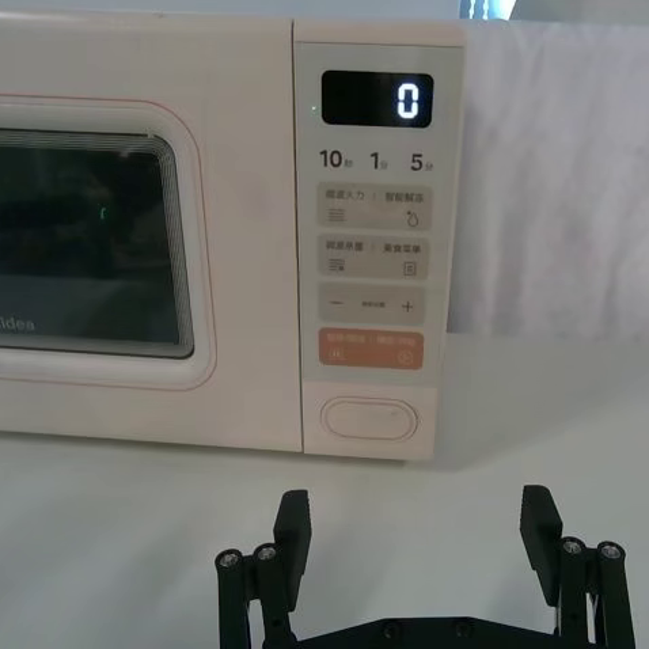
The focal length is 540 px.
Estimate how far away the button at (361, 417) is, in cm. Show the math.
Actual span ≈ 5.7 cm
Opposite edges: (322, 415), (416, 422)
Apparent span = sqrt((416 - 322)^2 + (422 - 415)^2) = 94 px
Distance = focal length * actual span / apparent span = 540 * 5.7 / 94 = 32.7 cm
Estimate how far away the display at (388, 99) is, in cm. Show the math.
Actual span ≈ 5.2 cm
Opposite edges: (323, 97), (432, 101)
Apparent span = sqrt((432 - 323)^2 + (101 - 97)^2) = 109 px
Distance = focal length * actual span / apparent span = 540 * 5.2 / 109 = 25.8 cm
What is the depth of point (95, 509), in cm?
29.7
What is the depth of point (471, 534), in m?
0.296
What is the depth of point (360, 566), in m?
0.272
